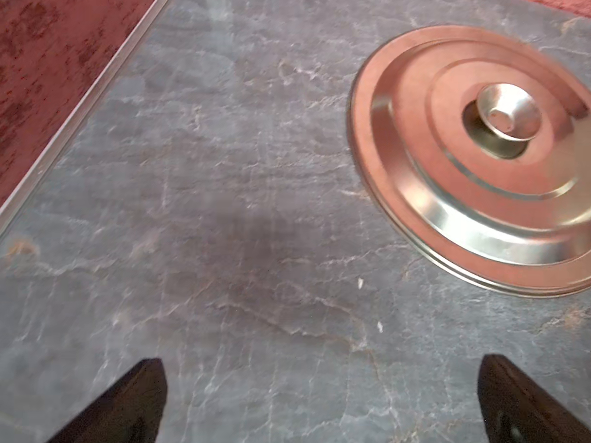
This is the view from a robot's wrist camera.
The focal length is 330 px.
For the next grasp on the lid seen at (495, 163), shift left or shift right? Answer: right
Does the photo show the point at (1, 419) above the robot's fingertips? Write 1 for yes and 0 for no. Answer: 0
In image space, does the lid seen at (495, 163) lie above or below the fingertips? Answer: above
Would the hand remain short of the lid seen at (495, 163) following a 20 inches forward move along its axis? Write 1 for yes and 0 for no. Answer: 0
